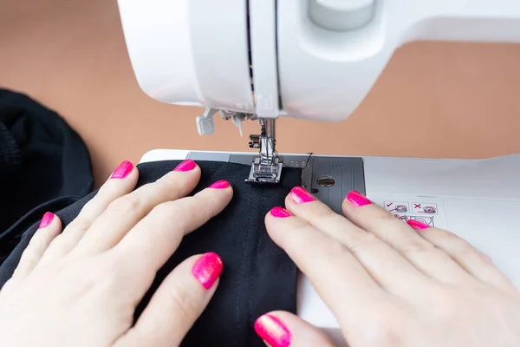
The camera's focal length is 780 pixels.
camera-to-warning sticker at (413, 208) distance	0.438 meters
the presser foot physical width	0.022 meters
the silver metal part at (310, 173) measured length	0.105 meters
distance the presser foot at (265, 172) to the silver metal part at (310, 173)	0.034 meters
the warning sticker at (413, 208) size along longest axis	0.043 meters
